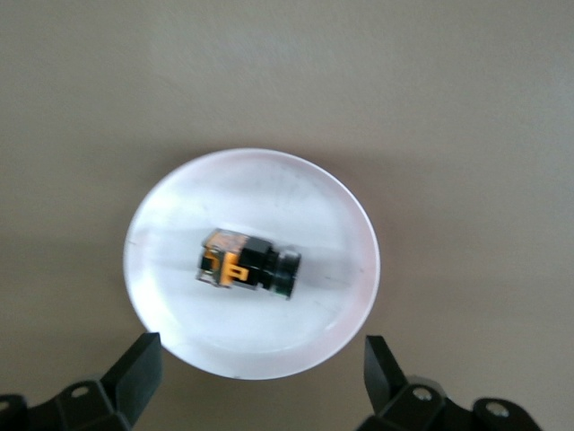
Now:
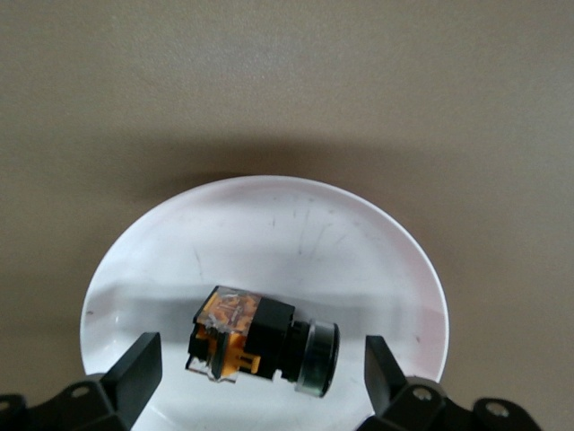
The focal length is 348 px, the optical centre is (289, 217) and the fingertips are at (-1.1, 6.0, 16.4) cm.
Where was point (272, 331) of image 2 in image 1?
[256, 252]
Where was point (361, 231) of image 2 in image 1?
[319, 190]
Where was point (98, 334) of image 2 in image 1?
[137, 260]
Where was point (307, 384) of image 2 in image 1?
[277, 291]
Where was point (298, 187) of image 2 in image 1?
[274, 158]
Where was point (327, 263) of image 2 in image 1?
[295, 213]
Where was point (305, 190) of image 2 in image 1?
[279, 160]
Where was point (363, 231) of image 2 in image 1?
[321, 190]
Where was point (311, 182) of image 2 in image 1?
[285, 155]
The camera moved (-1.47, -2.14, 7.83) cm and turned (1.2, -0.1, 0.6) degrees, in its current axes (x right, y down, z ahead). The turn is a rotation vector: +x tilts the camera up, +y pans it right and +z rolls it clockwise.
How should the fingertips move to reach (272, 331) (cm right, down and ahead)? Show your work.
Same point in image 1: (256, 252)
Lens distortion: small
Without the rotation = (256, 252) rotated by (-1.2, 0.1, -0.6) degrees = (257, 260)
Shift in y = 260 - 331 = -71 px
Pixels from centre = 260 - 217 = 43 px
Depth = (focal length · move down - pixels from centre · move ahead) / shift = (348 · (-2.14) - 43 · 7.83) / (-71) = (-744.72 - 336.69) / (-71) = -1081.41 / (-71) = 15.2 cm
Right of the camera = (x - centre x) · depth / focal length = (272 - 289) · 15.2 / 348 = -0.7 cm
Down from the camera = (y - centre y) · depth / focal length = (331 - 217) · 15.2 / 348 = 5.0 cm
Offset = (right, down, depth) - fingertips = (-0.7, 5.0, 15.2) - (-1.1, 6.0, 16.4) = (0.4, -1.0, -1.2) cm
If I closed now, would that point be between the fingertips? maybe
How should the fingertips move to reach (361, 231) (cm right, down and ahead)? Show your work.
Same point in image 1: (319, 190)
Lens distortion: small
Without the rotation = (319, 190) rotated by (-1.2, 0.1, -0.6) degrees = (319, 197)
Shift in x = 319 - 361 = -42 px
Pixels from centre = 319 - 289 = 30 px
Depth = (focal length · move right - pixels from centre · move ahead) / shift = (348 · (-1.47) - 30 · 7.83) / (-42) = (-511.56 - 234.9) / (-42) = -746.46 / (-42) = 17.8 cm
Right of the camera = (x - centre x) · depth / focal length = (361 - 289) · 17.8 / 348 = 3.7 cm
Down from the camera = (y - centre y) · depth / focal length = (231 - 217) · 17.8 / 348 = 0.7 cm
Offset = (right, down, depth) - fingertips = (3.7, 0.7, 17.8) - (-1.1, 6.0, 16.4) = (4.8, -5.3, 1.4) cm
If I closed now, would that point be between the fingertips? no
